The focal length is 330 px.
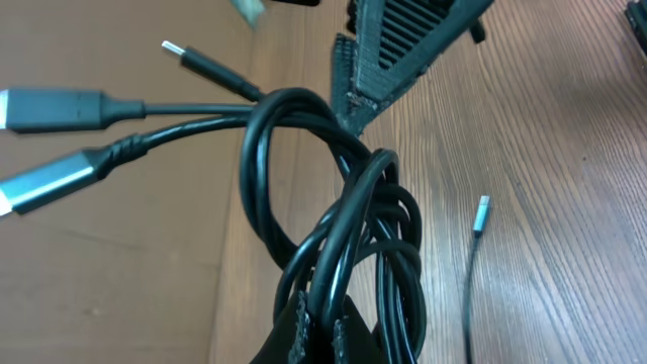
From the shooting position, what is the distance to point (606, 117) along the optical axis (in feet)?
1.495

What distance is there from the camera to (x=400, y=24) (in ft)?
0.498

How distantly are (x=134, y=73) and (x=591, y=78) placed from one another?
29.26 inches

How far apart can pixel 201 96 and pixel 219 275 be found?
384 mm

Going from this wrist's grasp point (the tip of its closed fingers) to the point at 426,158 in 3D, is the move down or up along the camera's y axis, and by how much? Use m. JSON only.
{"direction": "up", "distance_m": 0.075}

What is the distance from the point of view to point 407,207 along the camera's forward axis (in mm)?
136

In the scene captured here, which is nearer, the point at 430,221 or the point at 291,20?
the point at 430,221

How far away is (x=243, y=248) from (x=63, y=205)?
312 millimetres

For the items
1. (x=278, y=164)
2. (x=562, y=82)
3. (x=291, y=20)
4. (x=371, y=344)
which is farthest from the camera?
(x=291, y=20)

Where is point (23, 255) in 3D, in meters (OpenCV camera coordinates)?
(-0.372, 0.090, 0.403)

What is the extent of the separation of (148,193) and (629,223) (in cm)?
70.0

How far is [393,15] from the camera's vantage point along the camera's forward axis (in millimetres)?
150

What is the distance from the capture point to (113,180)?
51.5 cm

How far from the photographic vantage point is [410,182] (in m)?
0.554

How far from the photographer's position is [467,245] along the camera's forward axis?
0.478 meters

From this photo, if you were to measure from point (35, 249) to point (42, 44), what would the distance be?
285mm

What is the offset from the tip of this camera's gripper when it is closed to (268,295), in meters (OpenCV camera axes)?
(-0.102, 0.174, 0.506)

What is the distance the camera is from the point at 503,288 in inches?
17.23

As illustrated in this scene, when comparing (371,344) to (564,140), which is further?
(564,140)

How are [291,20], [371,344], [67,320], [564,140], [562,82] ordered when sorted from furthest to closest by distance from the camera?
1. [291,20]
2. [562,82]
3. [564,140]
4. [67,320]
5. [371,344]

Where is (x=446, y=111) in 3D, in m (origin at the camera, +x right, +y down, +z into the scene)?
(0.212, -0.123, 0.572)

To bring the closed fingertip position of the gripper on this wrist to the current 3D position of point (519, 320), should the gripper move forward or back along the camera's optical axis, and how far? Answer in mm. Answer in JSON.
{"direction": "forward", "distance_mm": 322}

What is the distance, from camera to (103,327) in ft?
1.525

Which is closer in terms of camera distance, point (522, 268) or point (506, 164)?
point (522, 268)

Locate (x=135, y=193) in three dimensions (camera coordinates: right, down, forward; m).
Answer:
(-0.315, 0.019, 0.545)

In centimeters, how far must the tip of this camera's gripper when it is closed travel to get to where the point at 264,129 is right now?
5.2

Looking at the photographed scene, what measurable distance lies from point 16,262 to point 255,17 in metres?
0.825
